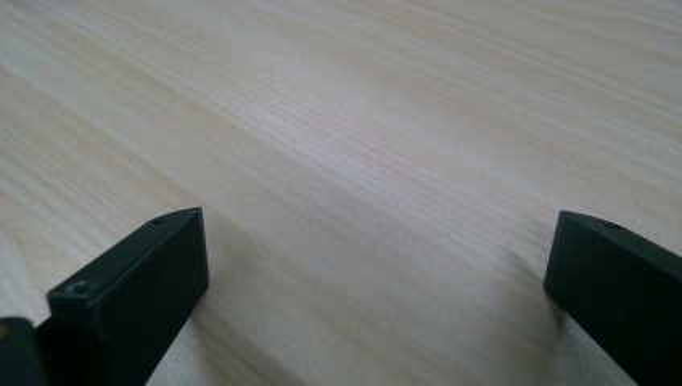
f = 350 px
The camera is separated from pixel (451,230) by 10.4 cm.
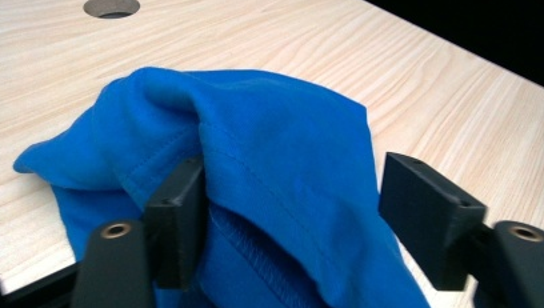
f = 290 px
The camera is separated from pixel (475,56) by 30.0 cm.
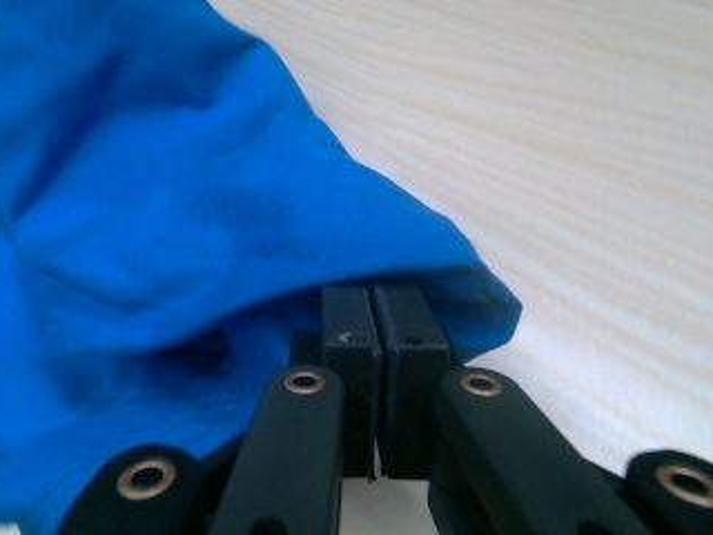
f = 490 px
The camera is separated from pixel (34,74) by 18.4 cm.
